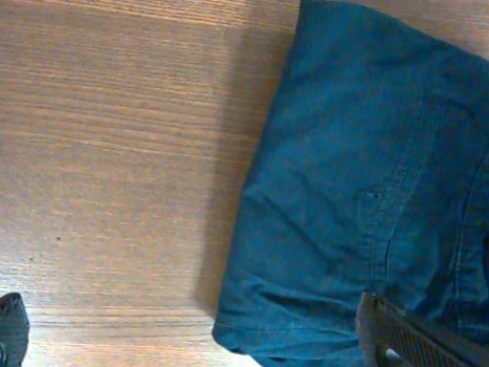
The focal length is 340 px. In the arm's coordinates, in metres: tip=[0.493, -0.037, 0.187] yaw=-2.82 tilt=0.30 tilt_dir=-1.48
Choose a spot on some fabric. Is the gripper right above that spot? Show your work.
Fabric: pixel (387, 176)
Going straight down, the gripper lands at: (177, 192)
Gap right in the picture ≈ 0.151 m
Gap up in the picture ≈ 0.020 m
Picture right, in the arm's axes = (cos(yaw), sin(yaw)) = (cos(-2.82), sin(-2.82)) = (-0.949, -0.316)
Picture up, in the arm's axes = (-sin(yaw), cos(yaw)) = (0.316, -0.949)
Move = gap right × picture right + gap up × picture up = 0.151 × (-0.949, -0.316) + 0.020 × (0.316, -0.949) = (-0.137, -0.067) m
New position = tip + move = (0.493, -0.037) + (-0.137, -0.067) = (0.356, -0.104) m
Length of the move = √((-0.137)² + (-0.067)²) = 0.153 m
Lined up (within 0.02 m)? 0.153 ≥ 0.02, so no
